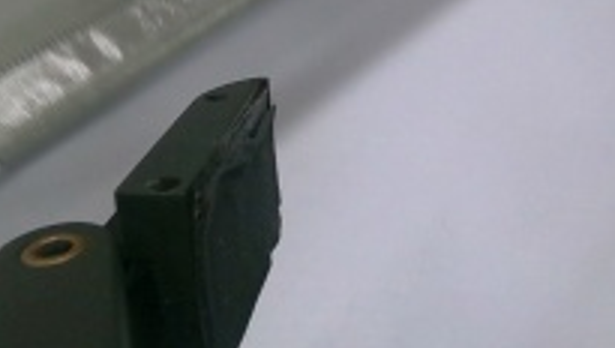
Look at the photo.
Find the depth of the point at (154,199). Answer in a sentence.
Looking through the camera, the point at (154,199) is about 7.6 cm away.
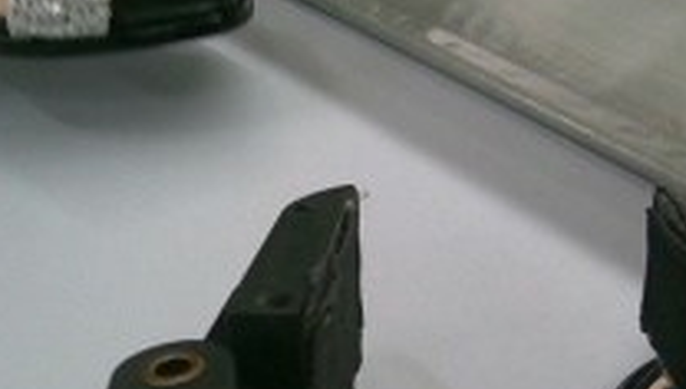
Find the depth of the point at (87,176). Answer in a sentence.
Looking through the camera, the point at (87,176) is about 27.7 cm away.
